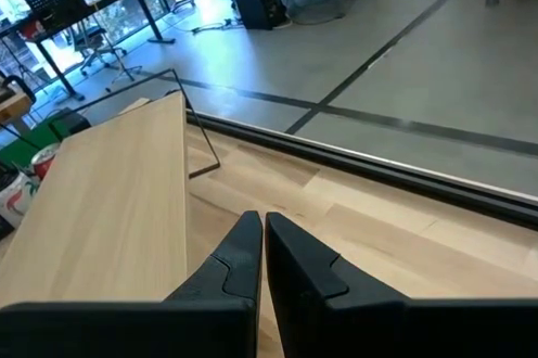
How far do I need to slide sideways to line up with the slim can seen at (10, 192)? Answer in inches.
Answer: 10.9 inches left.
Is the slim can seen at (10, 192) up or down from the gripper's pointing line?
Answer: Move down.
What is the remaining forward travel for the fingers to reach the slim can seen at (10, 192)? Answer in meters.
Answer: Close to 0.282 meters.
